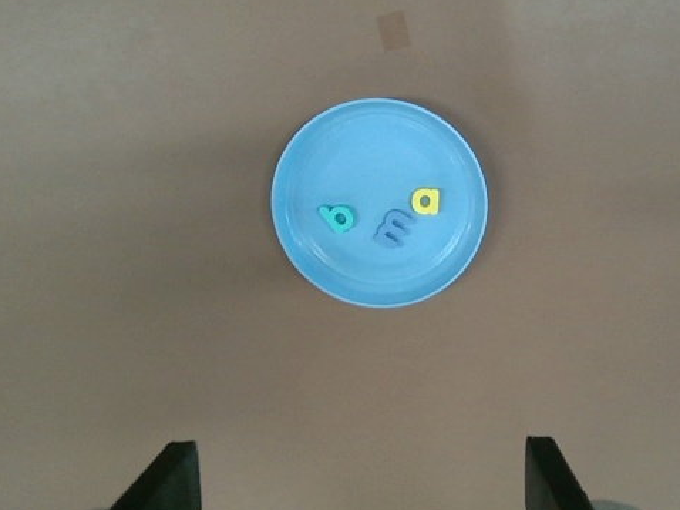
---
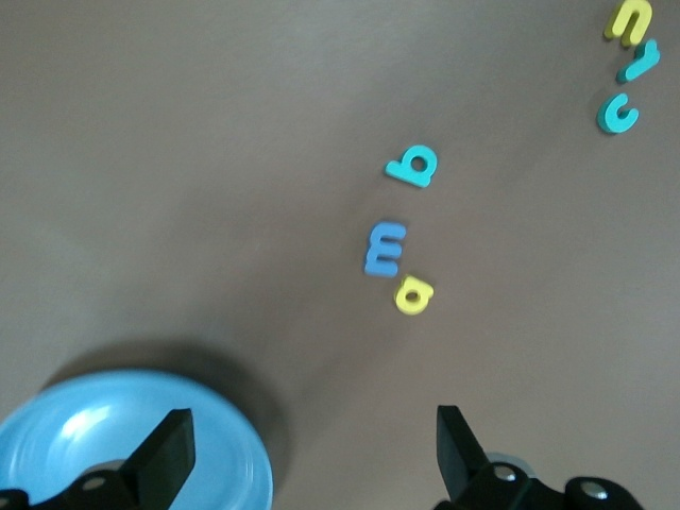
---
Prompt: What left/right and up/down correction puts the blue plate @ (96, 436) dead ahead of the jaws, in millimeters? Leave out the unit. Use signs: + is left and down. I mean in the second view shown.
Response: +171, +79

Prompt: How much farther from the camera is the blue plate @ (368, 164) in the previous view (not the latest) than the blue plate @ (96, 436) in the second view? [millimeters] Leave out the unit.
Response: 214

